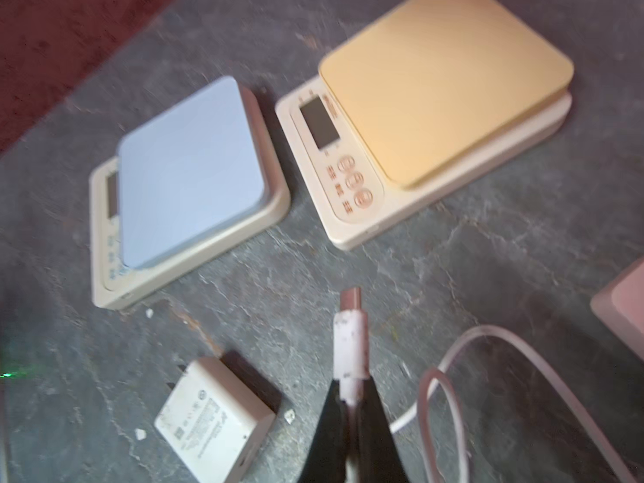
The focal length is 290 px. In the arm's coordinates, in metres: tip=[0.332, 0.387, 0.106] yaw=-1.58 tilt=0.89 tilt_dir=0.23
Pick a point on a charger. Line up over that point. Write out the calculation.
Charger: pixel (213, 422)
Spot straight below the gripper: (388, 380)
Offset right in the image ~ -0.101 m
Offset up in the image ~ -0.021 m
Image right, in the arm's axes = (cos(yaw), sin(yaw)) = (cos(-1.58), sin(-1.58)) = (-0.009, -1.000)
Image up, in the arm's axes = (-sin(yaw), cos(yaw)) = (1.000, -0.009)
Move = offset right * image right + offset up * image up = -0.101 * (-0.009, -1.000) + (-0.021) * (1.000, -0.009) = (-0.020, 0.101) m
New position = tip + move = (0.332, 0.387) + (-0.020, 0.101) = (0.312, 0.488) m
Distance to move = sqrt((-0.020)**2 + 0.101**2) = 0.103 m
Lined up before the move (within 0.02 m)? 0.103 >= 0.02, so no
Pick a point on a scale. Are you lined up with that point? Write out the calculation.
Scale: pixel (441, 92)
Spot straight below the gripper: (388, 380)
Offset right in the image ~ 0.048 m
Offset up in the image ~ 0.158 m
Image right, in the arm's axes = (cos(yaw), sin(yaw)) = (cos(-1.58), sin(-1.58)) = (-0.009, -1.000)
Image up, in the arm's axes = (-sin(yaw), cos(yaw)) = (1.000, -0.009)
Move = offset right * image right + offset up * image up = 0.048 * (-0.009, -1.000) + 0.158 * (1.000, -0.009) = (0.158, -0.049) m
New position = tip + move = (0.332, 0.387) + (0.158, -0.049) = (0.490, 0.338) m
Distance to move = sqrt(0.158**2 + (-0.049)**2) = 0.165 m
Lined up (within 0.02 m)? 0.165 >= 0.02, so no
